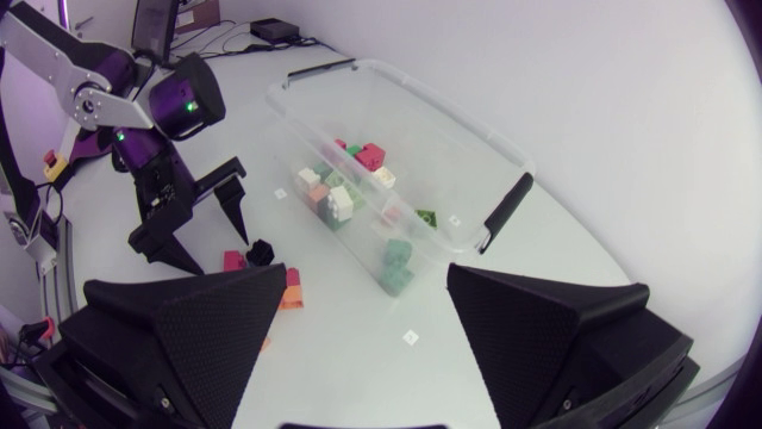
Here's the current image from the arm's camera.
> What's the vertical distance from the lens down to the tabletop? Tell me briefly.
It's 32.4 centimetres up.
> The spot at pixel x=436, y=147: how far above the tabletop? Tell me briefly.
It's 11.3 centimetres up.
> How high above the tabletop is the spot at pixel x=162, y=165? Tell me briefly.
It's 16.9 centimetres up.
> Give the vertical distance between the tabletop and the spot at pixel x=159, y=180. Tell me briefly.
Its height is 16.1 centimetres.
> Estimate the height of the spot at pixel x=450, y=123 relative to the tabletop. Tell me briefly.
Its height is 15.4 centimetres.
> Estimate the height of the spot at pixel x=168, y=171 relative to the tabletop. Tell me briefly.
Its height is 16.4 centimetres.
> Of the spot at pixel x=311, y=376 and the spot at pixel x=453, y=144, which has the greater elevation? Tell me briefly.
It's the spot at pixel x=453, y=144.
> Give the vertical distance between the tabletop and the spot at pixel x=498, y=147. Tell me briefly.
Its height is 16.6 centimetres.
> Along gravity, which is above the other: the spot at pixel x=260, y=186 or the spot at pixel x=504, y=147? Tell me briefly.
It's the spot at pixel x=504, y=147.
